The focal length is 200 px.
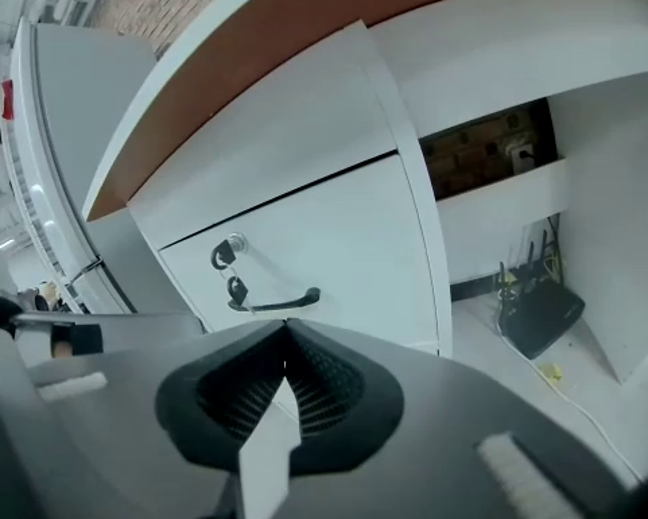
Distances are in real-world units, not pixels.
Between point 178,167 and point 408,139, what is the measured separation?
19.1cm

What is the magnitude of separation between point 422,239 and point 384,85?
100 mm

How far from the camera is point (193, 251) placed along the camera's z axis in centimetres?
20.3

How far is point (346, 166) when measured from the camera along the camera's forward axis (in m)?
0.12

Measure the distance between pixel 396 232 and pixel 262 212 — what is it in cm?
10.3

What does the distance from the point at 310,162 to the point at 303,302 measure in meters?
0.12

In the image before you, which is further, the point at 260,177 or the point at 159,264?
the point at 159,264

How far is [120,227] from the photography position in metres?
0.36

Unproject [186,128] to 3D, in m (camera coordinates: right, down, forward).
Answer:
(-0.103, -0.097, 0.113)

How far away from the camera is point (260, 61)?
0.08 m

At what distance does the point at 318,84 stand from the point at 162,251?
0.27m

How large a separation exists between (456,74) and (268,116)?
4.93 inches

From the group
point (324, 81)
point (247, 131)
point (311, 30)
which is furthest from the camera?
point (247, 131)

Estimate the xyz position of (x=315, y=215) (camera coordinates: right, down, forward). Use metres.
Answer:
(-0.005, -0.032, 0.146)

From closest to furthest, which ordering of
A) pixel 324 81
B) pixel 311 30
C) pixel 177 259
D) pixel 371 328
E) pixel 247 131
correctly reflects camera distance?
pixel 311 30 < pixel 324 81 < pixel 247 131 < pixel 371 328 < pixel 177 259

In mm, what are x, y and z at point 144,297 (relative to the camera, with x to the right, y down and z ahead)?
(-445, 117, 410)

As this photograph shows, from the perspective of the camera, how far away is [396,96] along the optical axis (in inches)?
3.62

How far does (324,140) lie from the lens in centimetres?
11.5

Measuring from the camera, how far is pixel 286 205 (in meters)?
0.15

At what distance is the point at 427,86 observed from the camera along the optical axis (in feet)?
0.31

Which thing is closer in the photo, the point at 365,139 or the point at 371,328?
the point at 365,139

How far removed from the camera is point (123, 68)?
11.54 inches

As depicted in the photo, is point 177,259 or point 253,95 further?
point 177,259
